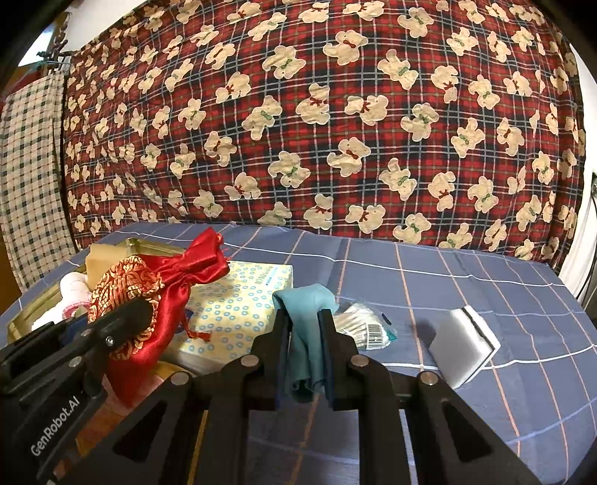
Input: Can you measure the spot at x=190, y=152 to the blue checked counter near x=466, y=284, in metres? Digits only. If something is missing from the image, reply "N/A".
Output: 0.569
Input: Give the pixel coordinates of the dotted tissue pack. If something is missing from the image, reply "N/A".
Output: x=239, y=299
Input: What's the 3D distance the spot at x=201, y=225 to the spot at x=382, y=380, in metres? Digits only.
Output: 0.508
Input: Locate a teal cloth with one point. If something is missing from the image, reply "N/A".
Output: x=304, y=317
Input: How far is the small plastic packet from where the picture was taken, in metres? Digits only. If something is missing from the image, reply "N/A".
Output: 0.192
